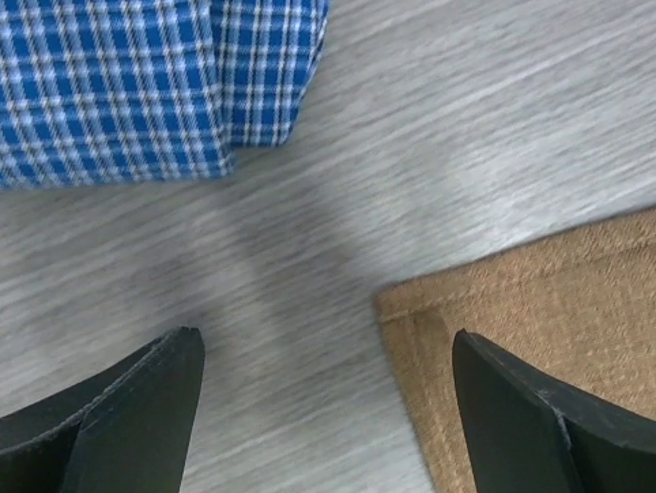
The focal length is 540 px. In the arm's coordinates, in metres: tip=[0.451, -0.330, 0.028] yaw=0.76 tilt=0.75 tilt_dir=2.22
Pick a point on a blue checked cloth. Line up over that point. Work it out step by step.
Blue checked cloth: at (63, 66)
Going straight down, the gripper lands at: (324, 336)
Gap right in the picture ≈ -0.058 m
Gap up in the picture ≈ 0.068 m
Picture right, in the arm's axes = (cos(yaw), sin(yaw)) = (cos(0.76), sin(0.76)) = (0.725, 0.689)
Picture up, in the arm's axes = (-sin(yaw), cos(yaw)) = (-0.689, 0.725)
Move = gap right × picture right + gap up × picture up = -0.058 × (0.725, 0.689) + 0.068 × (-0.689, 0.725) = (-0.089, 0.009) m
New position = tip + move = (0.451, -0.330) + (-0.089, 0.009) = (0.362, -0.321) m
Distance to move = √((-0.089)² + 0.009²) = 0.089 m
Lined up to begin with (within 0.02 m)? 0.089 ≥ 0.02, so no
